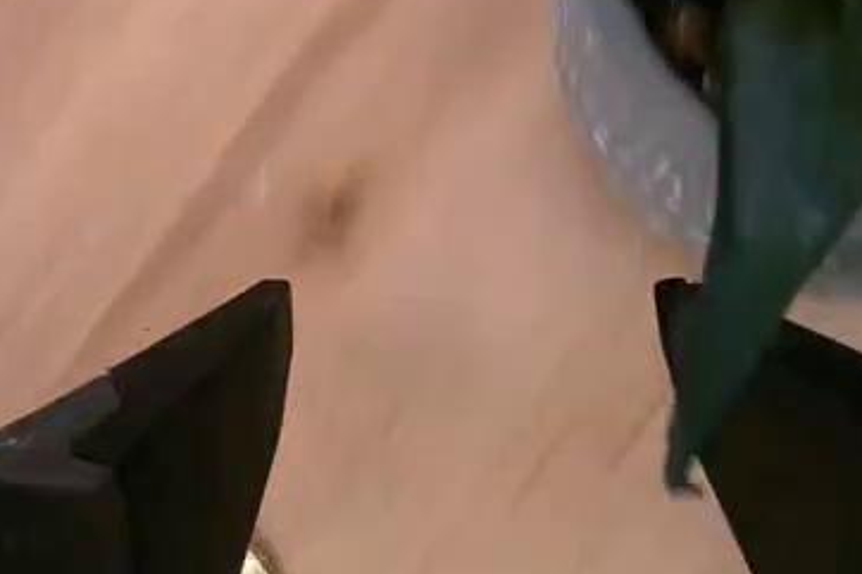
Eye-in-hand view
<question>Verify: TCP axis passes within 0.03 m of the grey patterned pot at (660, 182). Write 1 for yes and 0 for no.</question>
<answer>0</answer>
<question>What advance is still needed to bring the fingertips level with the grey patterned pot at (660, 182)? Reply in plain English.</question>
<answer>Depth-wise, along the approach, the grey patterned pot at (660, 182) lies in front of the fingers by 0.042 m.</answer>
